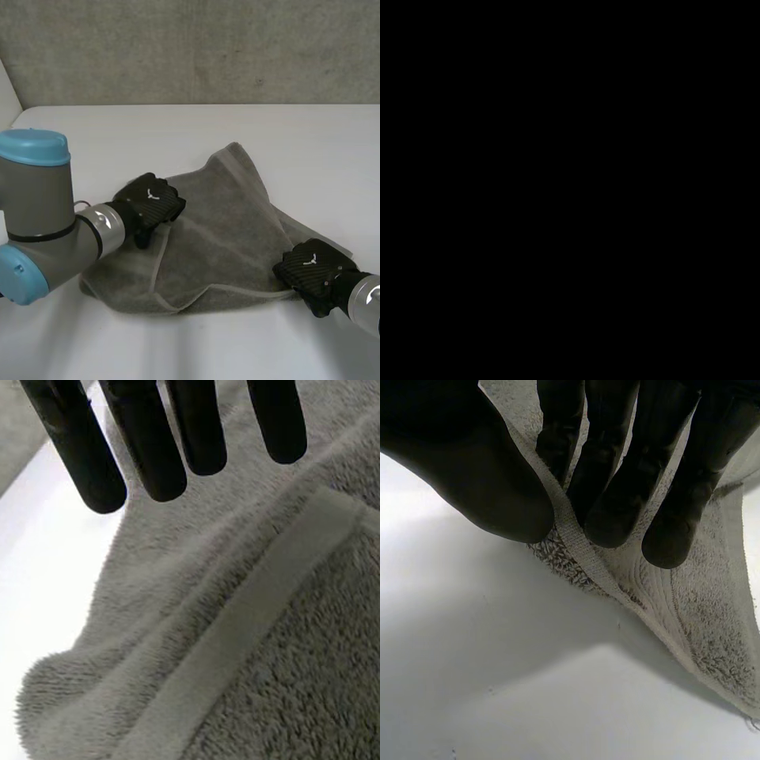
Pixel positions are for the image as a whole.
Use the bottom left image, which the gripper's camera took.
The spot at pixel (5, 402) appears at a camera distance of 640 millimetres.
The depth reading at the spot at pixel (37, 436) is 669 millimetres.
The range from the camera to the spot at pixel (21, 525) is 558 millimetres.
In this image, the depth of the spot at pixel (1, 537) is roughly 566 millimetres.
